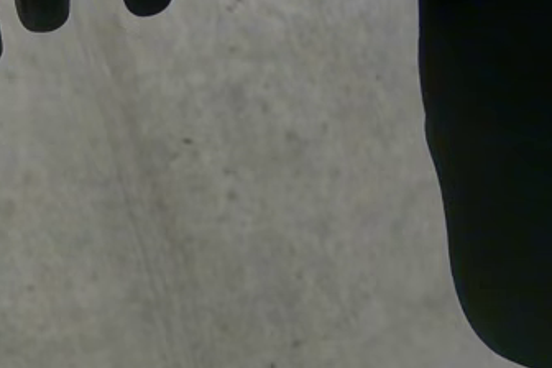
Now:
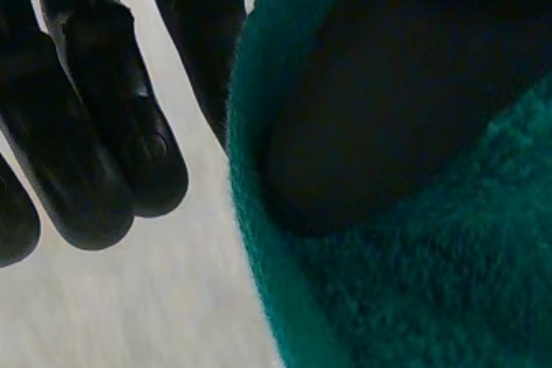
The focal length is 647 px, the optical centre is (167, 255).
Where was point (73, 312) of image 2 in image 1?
out of view
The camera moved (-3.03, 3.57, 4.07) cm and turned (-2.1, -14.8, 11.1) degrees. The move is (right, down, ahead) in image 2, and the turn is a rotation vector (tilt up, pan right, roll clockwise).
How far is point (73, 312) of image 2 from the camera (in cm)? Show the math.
Same point in image 1: out of view, so can't triangulate
Depth by eye: about 63.9 cm
